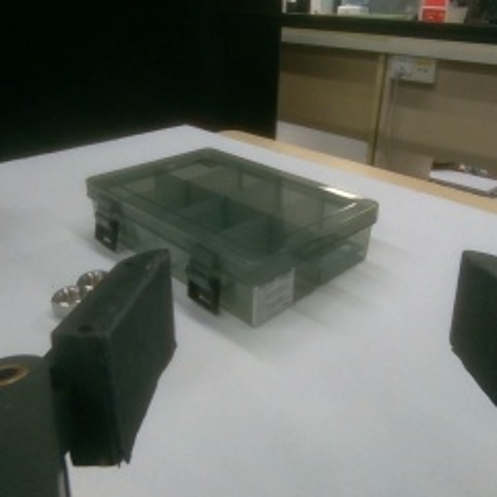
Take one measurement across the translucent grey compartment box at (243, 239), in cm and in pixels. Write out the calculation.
True size ≈ 20.7 cm
Opposite edges: (88, 190), (340, 271)
Size in pixels = sqrt((340 - 88)^2 + (271 - 190)^2) = 265 px
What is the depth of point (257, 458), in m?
0.196
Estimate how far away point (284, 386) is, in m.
0.233
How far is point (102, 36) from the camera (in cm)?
100.0
